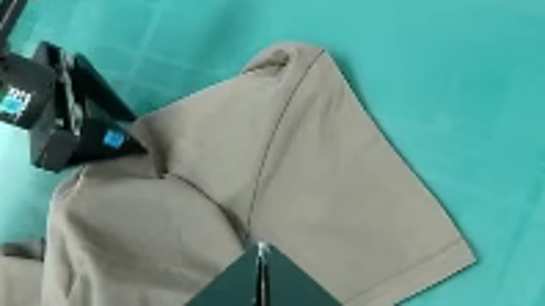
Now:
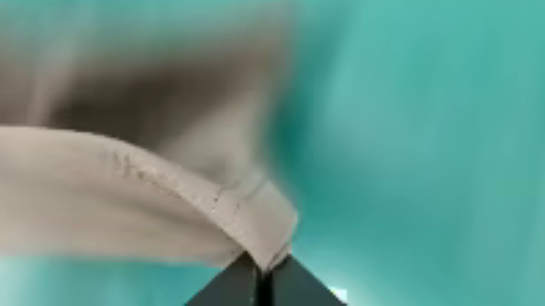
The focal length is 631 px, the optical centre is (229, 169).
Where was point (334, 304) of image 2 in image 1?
on the gripper
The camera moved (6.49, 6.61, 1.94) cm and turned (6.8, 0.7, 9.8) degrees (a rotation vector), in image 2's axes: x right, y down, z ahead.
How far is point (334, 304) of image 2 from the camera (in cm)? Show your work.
Same point in image 1: it moves with the camera, so can't triangulate
Depth by eye ~ 13.1 cm
